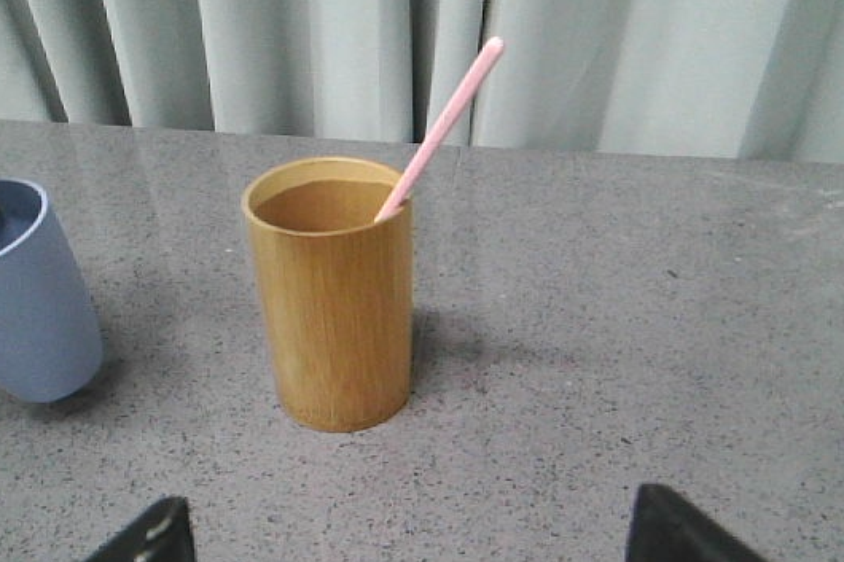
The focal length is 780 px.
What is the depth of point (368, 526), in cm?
38.3
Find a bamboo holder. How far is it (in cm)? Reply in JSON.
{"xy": [330, 266], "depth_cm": 35.8}
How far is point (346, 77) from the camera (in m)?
0.71
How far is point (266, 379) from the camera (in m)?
0.47
